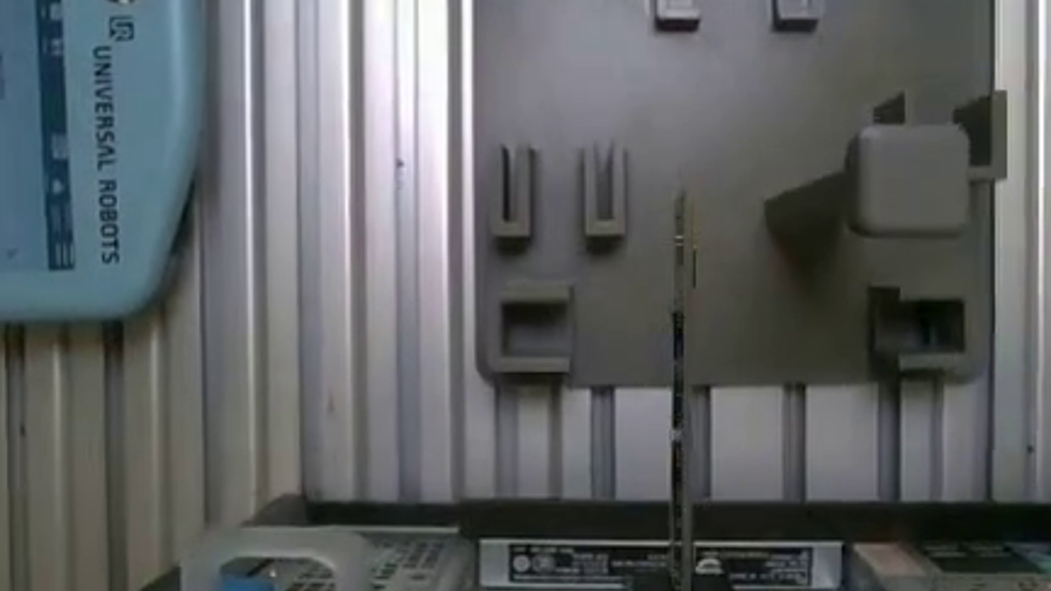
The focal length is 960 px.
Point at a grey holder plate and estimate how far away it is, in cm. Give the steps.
Pixel: (735, 25)
Opposite edges: (475, 111), (1001, 111)
Size in pixels = 1001 - 475 = 526 px
True size ≈ 20.0 cm
Depth = focal length * true size / size in pixels = 960 * 20.0 / 526 = 36.5 cm
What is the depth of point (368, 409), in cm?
39.2
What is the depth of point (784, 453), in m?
0.40
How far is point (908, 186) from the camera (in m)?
0.25
